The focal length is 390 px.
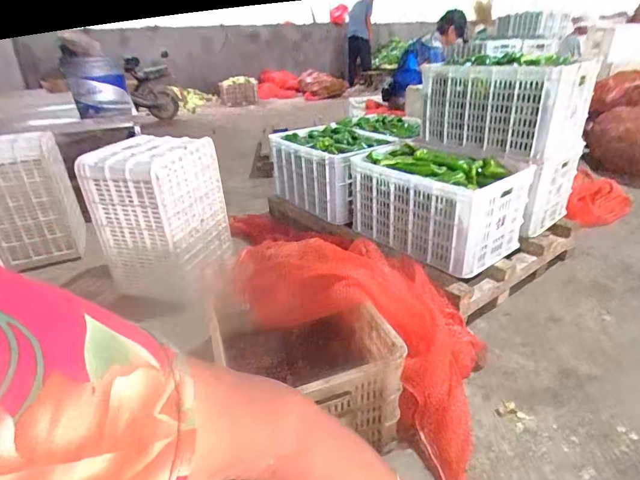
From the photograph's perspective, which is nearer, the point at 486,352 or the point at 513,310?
the point at 486,352

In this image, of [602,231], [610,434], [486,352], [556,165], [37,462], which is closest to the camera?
[37,462]

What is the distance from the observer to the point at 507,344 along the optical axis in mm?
1114

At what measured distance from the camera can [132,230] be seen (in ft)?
3.981

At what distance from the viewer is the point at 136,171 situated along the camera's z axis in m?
1.056

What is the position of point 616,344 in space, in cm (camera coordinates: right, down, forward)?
(82.7, 29.1, 108.6)

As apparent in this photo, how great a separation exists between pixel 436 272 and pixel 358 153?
53.9 centimetres

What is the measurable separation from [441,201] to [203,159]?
79.3 centimetres

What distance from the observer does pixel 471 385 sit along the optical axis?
0.990 m

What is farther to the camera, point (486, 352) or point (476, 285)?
point (476, 285)

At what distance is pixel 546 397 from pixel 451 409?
28.8 centimetres

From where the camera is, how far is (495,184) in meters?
1.116

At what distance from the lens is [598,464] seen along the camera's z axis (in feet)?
2.610

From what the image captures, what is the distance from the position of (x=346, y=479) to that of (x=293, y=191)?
154.9cm

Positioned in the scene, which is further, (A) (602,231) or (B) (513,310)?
(A) (602,231)

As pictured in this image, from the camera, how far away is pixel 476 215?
3.640 feet

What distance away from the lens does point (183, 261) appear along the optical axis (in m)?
1.269

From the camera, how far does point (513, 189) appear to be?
3.896 ft

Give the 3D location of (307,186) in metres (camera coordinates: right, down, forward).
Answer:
(-0.053, -0.232, 1.682)

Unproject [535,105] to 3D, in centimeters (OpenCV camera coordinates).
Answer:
(69.3, -43.3, 125.6)

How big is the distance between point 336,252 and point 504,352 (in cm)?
55.7

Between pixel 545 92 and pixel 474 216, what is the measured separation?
0.485m

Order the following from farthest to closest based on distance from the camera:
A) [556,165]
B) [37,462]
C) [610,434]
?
[556,165], [610,434], [37,462]
